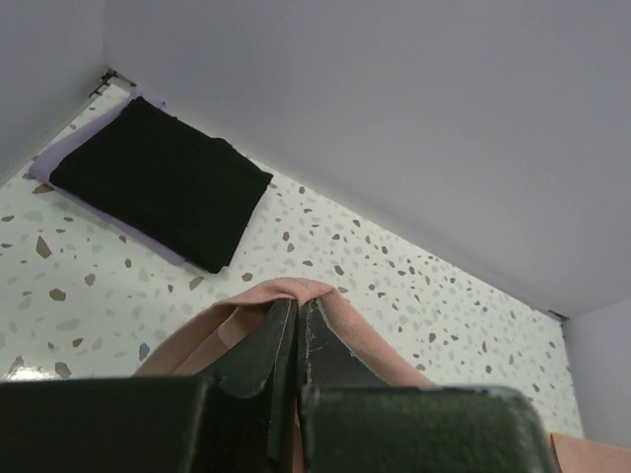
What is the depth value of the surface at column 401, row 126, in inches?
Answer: ~25.5 inches.
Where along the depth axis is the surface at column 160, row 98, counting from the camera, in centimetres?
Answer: ~68.8 centimetres.
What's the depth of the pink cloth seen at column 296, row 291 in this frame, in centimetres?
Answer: ~14.2 centimetres.
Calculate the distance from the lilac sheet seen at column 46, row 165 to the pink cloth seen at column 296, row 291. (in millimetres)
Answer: ~524 millimetres.
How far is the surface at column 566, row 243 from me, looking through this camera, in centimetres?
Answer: ~77.9 centimetres.
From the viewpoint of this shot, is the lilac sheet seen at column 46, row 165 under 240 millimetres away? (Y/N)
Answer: N.
